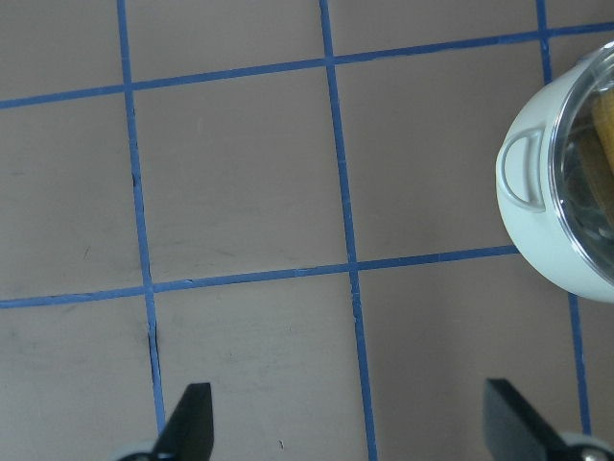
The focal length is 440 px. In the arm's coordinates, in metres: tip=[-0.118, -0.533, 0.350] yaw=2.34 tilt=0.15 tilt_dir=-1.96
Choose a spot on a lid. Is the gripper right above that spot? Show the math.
Lid: pixel (580, 160)
Where the gripper would land: (338, 290)
Gap right in the image ≈ 0.244 m
Gap up in the image ≈ 0.135 m
Image right, in the arm's axes = (cos(yaw), sin(yaw)) = (cos(2.34), sin(2.34)) = (-0.696, 0.718)
Image up, in the arm's axes = (-sin(yaw), cos(yaw)) = (-0.718, -0.696)
Move = gap right · image right + gap up · image up = 0.244 · (-0.696, 0.718) + 0.135 · (-0.718, -0.696) = (-0.267, 0.081) m
Target = tip + move = (-0.118, -0.533) + (-0.267, 0.081) = (-0.385, -0.452) m
Distance to move = √((-0.267)² + 0.081²) = 0.279 m
Lined up (within 0.02 m)? 0.279 ≥ 0.02, so no
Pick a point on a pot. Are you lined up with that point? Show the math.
Pot: pixel (554, 160)
Where the gripper would land: (338, 290)
Gap right in the image ≈ 0.178 m
Gap up in the image ≈ 0.121 m
Image right, in the arm's axes = (cos(yaw), sin(yaw)) = (cos(2.34), sin(2.34)) = (-0.696, 0.718)
Image up, in the arm's axes = (-sin(yaw), cos(yaw)) = (-0.718, -0.696)
Move = gap right · image right + gap up · image up = 0.178 · (-0.696, 0.718) + 0.121 · (-0.718, -0.696) = (-0.211, 0.044) m
Target = tip + move = (-0.118, -0.533) + (-0.211, 0.044) = (-0.329, -0.489) m
Distance to move = √((-0.211)² + 0.044²) = 0.216 m
Lined up (within 0.02 m)? 0.216 ≥ 0.02, so no
